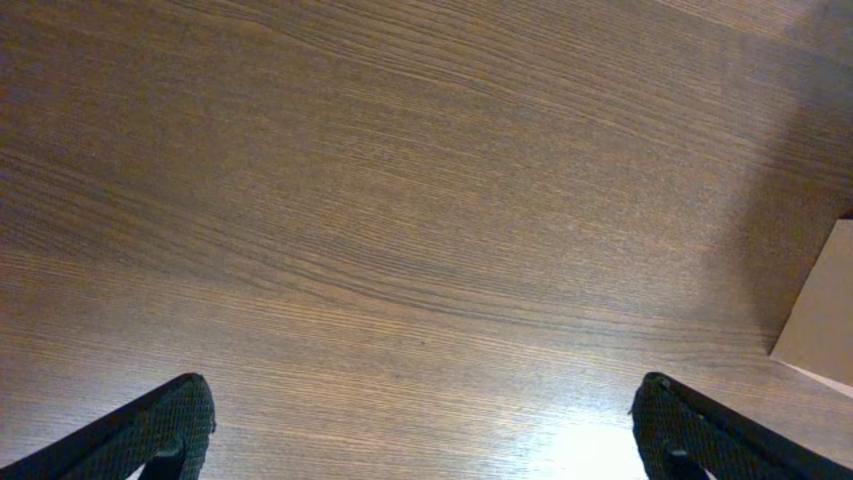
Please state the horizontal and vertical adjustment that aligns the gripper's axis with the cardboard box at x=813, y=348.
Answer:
32.0cm right; 16.4cm down
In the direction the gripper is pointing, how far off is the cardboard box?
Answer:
21.0cm
